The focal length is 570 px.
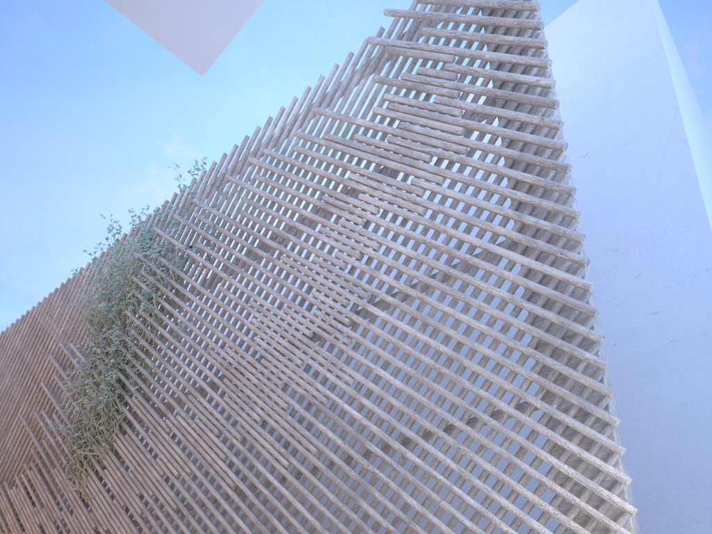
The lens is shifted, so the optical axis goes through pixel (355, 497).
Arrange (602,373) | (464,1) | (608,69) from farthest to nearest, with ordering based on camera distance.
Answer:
(608,69), (464,1), (602,373)

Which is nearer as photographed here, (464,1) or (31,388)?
(464,1)

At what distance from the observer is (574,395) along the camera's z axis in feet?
7.13

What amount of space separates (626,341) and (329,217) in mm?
1792

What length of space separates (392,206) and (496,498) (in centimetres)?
164

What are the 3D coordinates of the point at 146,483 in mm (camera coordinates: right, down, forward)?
(-1391, -89, 3795)

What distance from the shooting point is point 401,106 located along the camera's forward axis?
297 cm

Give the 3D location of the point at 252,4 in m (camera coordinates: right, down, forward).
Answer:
(-0.53, -2.52, 2.92)

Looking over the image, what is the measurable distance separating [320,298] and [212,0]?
5.08 ft

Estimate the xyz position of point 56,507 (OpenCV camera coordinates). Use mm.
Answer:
(-2343, 80, 4478)

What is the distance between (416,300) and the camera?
13.7ft

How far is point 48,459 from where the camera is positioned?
474 centimetres

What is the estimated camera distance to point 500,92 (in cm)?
261

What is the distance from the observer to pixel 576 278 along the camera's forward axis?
2.25 meters

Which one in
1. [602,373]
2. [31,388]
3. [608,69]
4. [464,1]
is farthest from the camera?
[31,388]

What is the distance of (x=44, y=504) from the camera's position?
459cm

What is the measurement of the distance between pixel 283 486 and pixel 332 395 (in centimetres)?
54

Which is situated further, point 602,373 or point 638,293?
point 638,293

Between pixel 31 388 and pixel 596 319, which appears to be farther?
pixel 31 388

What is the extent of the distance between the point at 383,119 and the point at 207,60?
3.42 feet

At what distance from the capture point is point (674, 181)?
3.05m

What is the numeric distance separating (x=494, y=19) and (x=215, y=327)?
2.20 m

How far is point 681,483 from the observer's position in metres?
2.81
